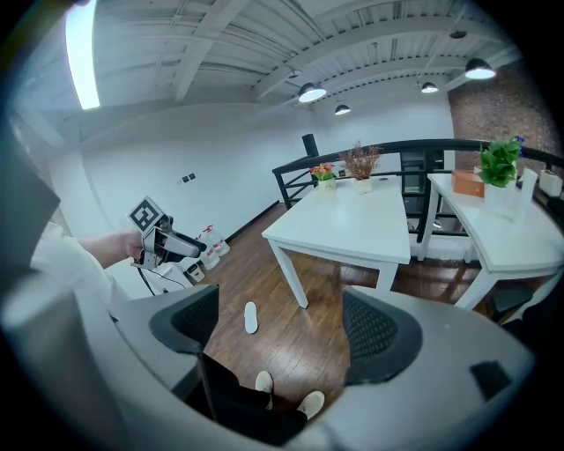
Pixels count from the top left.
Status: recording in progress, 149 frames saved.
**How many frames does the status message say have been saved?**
The status message says 149 frames have been saved.

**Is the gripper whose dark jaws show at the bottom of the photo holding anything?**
Nothing, its jaws are open and empty.

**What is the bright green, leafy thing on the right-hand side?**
It is a potted plant with bright green leaves in a white pot.

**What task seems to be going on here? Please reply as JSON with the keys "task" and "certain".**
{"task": "someone using hand-held grippers, possibly to pick up a shoe from the floor", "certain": false}

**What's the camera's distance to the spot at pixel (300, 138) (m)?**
4.37 metres

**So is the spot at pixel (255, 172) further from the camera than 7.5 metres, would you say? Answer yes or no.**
no

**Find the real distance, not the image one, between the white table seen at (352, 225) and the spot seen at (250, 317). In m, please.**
1.21 metres

